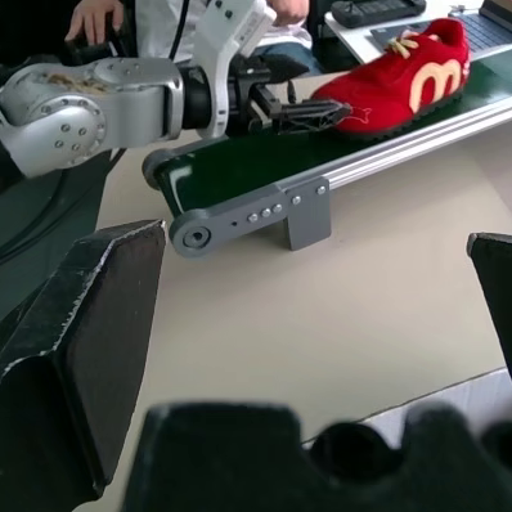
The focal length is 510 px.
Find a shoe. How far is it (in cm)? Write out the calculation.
Location: (389, 91)
Edges: (383, 54), (420, 116)
Apparent size = √((420 - 383)² + (116 - 54)²) = 72 px
True size ≈ 6.1 cm
Distance = focal length × true size / apparent size = 510 × 6.1 / 72 = 43.2 cm
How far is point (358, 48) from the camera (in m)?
0.909
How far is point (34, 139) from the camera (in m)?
0.312
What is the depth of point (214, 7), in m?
0.369
